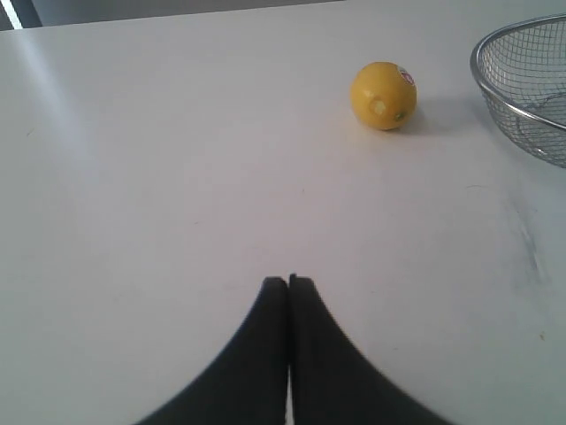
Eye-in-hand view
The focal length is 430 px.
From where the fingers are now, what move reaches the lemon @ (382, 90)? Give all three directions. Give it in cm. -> right by 8.2, up by 2.3, forward by 27.2
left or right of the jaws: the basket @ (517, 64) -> right
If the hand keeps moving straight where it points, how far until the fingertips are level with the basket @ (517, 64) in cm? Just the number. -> 32.3
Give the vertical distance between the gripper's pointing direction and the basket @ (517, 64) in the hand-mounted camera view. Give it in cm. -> up by 4.0
